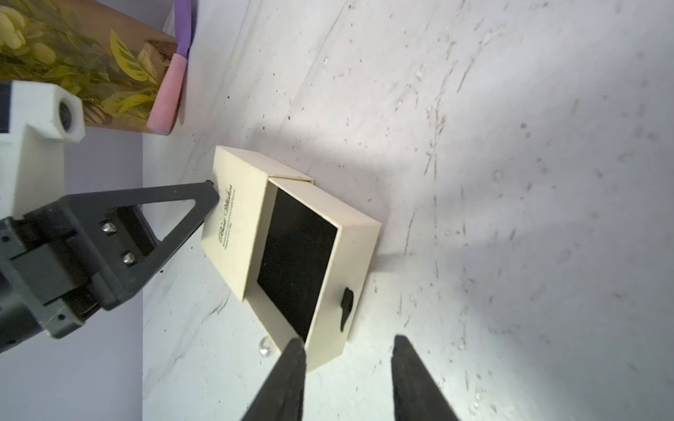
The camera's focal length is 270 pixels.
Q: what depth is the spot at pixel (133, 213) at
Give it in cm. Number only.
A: 21.0
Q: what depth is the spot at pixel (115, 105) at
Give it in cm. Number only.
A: 36.3
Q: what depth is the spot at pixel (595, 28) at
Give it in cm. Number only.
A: 8.1
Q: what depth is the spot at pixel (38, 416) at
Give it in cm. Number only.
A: 49.3
